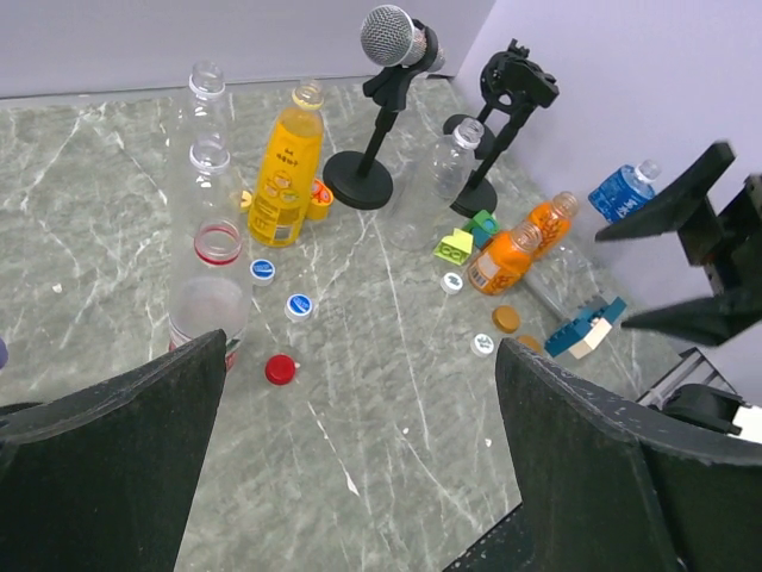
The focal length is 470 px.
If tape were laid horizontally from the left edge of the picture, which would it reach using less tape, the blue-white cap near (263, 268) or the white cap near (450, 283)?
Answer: the blue-white cap
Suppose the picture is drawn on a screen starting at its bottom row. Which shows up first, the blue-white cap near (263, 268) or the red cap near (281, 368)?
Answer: the red cap
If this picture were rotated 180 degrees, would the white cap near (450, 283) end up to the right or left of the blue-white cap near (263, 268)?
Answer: left
